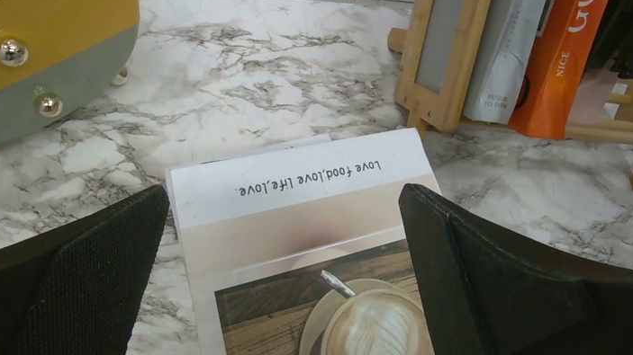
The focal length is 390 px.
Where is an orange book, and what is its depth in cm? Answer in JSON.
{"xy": [565, 36], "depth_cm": 32.4}
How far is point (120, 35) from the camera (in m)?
0.371
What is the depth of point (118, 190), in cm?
39.8
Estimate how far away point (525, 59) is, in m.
0.340
